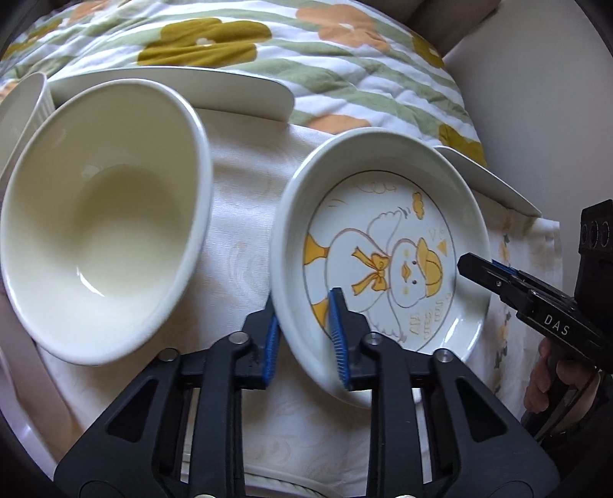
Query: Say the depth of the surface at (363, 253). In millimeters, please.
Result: 133 millimeters.
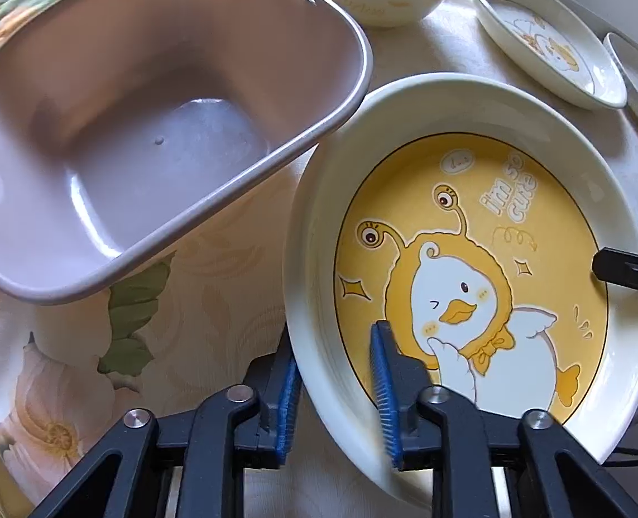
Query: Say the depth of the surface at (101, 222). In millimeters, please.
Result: 122 millimeters.
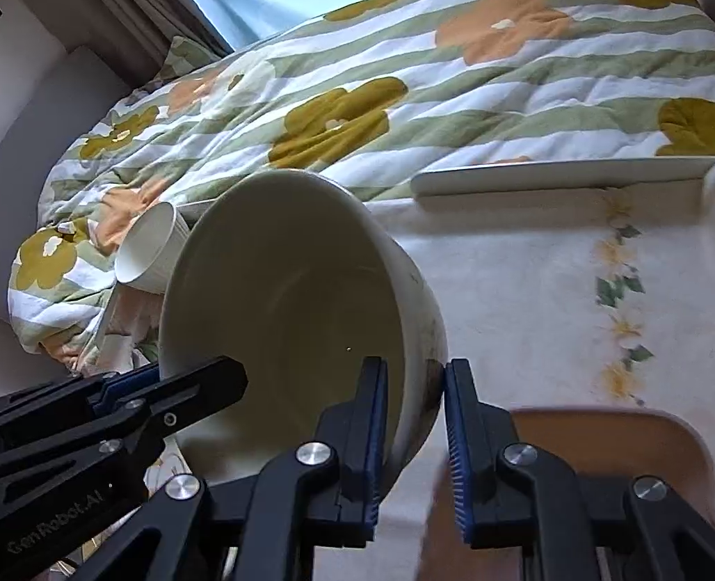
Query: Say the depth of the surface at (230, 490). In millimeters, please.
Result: 73 millimeters.
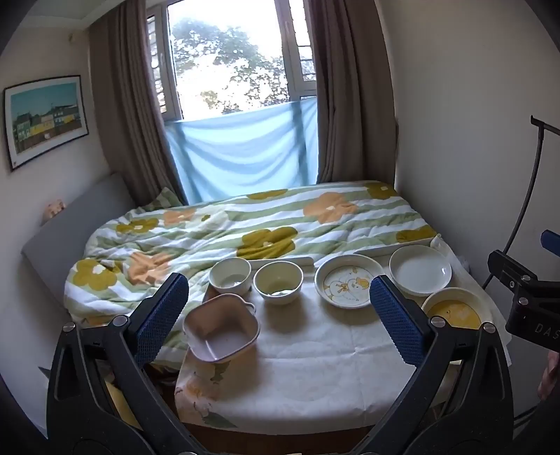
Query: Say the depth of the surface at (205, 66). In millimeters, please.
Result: 1242 millimeters.
